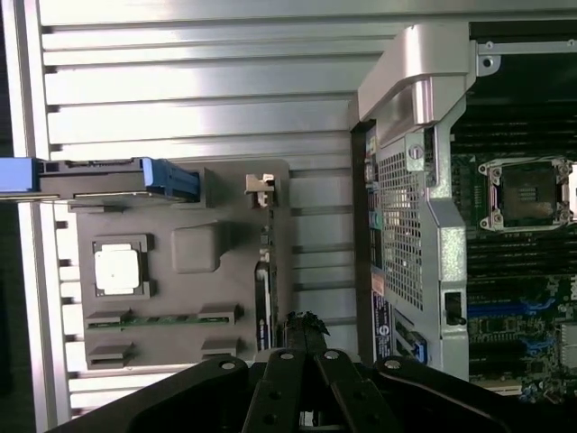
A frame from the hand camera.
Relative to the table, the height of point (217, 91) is 0.0 centimetres.
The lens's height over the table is 37.3 centimetres.
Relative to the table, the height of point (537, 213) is 1.9 centimetres.
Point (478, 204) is 1.8 centimetres above the table.
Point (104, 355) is 3.2 centimetres above the table.
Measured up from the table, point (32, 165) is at 16.0 centimetres.
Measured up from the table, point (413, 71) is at 16.4 centimetres.
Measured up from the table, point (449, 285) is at 16.7 centimetres.
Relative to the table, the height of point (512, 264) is 1.9 centimetres.
